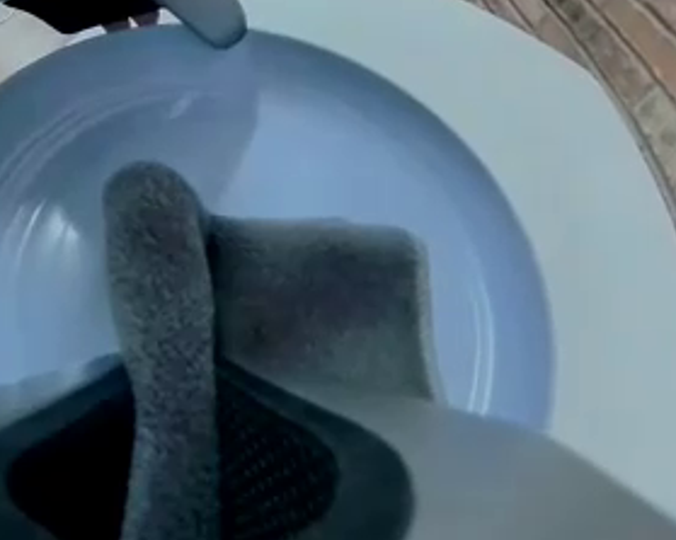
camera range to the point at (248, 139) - 18 cm
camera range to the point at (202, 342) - 9 cm
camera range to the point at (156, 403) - 9 cm
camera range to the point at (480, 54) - 36 cm
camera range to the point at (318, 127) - 19 cm
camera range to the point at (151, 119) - 15 cm
